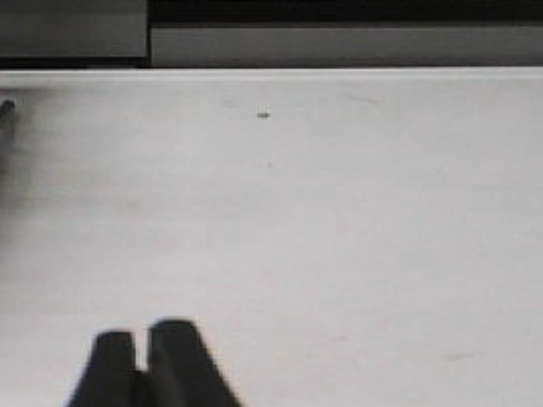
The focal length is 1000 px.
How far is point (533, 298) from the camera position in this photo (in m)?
0.495

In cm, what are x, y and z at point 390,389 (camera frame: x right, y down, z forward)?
(4.8, 7.6, 43.1)

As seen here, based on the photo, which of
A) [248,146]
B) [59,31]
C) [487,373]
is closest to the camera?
[487,373]

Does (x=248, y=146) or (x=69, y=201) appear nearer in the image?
(x=69, y=201)

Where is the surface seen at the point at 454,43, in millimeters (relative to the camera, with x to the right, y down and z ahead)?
(133, -118, 752)

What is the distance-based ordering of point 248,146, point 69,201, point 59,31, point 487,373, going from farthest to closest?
point 59,31
point 248,146
point 69,201
point 487,373

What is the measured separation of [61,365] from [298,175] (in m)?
0.217

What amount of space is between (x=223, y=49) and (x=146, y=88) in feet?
0.242

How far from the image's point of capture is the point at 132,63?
0.742 m

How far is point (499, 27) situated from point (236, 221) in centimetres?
30.3

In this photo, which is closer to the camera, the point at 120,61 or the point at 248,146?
the point at 248,146

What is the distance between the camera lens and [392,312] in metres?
0.480

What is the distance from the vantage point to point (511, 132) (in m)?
0.663

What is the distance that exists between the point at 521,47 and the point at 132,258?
0.379 m

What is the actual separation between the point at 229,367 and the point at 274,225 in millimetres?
125

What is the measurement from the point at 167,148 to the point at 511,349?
0.256 m

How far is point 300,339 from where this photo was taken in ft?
1.502

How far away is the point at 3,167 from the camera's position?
59.7 cm

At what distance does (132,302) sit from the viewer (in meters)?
0.477

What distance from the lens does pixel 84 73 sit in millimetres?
731

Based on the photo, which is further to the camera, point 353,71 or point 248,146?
point 353,71

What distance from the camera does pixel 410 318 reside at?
0.475m

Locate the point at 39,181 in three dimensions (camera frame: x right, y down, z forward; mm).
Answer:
(-138, -13, 583)
